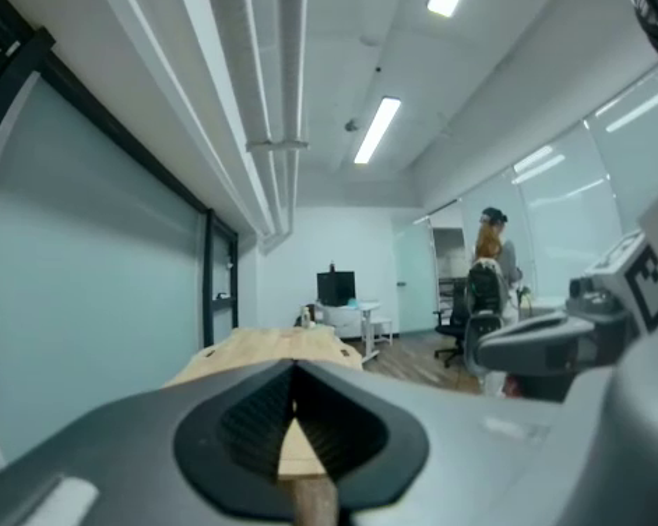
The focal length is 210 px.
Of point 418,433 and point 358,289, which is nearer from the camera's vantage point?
point 418,433

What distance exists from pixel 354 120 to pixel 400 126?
0.715 m

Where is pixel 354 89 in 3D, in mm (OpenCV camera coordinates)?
(332, -1810, 1872)

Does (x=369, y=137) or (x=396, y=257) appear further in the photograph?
(x=396, y=257)

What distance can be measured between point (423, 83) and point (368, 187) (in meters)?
1.896

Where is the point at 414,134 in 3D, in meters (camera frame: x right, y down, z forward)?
(1.285, -1.829, 2.751)

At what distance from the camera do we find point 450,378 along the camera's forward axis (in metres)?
1.980

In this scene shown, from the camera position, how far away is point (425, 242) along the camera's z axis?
3.749 m

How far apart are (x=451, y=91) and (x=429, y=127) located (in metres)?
0.662

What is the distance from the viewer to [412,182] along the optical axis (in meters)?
3.848

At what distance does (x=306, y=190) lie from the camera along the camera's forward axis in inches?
129.56

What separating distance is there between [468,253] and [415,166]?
1954 millimetres

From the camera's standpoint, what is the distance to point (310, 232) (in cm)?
322.4

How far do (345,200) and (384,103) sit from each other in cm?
168.7

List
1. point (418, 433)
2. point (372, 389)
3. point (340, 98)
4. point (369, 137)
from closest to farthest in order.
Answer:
point (418, 433)
point (372, 389)
point (340, 98)
point (369, 137)

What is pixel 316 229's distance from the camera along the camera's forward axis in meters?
3.253

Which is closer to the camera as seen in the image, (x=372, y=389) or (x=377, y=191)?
(x=372, y=389)

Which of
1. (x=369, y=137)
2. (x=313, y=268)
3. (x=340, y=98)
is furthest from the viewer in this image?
(x=313, y=268)

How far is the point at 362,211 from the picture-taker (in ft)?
11.474

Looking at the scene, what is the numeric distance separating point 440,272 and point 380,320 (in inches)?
60.22

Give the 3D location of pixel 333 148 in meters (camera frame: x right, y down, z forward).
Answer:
(0.101, -1.657, 2.858)

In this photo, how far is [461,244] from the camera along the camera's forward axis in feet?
11.539

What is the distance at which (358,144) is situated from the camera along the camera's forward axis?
2788 millimetres
